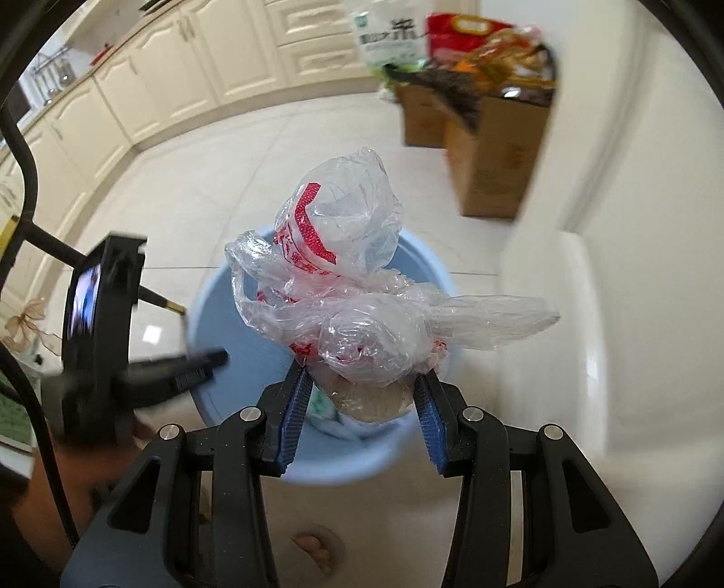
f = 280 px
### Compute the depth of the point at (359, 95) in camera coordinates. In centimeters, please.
98.2 cm.

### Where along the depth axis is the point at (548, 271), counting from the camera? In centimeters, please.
26.0 cm.

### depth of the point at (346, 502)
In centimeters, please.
38.6 cm.

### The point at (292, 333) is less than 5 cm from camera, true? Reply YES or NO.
NO.

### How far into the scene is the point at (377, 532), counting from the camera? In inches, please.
13.8 in.

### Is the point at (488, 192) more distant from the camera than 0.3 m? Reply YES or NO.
YES.

